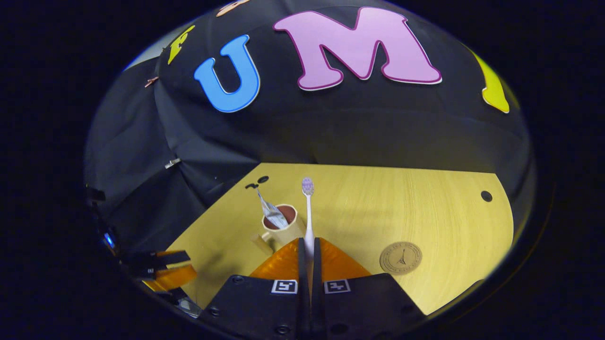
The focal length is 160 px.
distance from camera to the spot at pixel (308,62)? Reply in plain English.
I'd say 27.8 centimeters.
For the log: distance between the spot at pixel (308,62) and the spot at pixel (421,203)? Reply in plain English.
Approximately 49.6 centimeters.
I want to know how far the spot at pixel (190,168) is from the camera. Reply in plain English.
Around 73.1 centimeters.
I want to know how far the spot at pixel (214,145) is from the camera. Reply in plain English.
Roughly 66.2 centimeters.
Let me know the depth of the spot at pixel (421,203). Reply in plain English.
Its depth is about 30.0 centimeters.
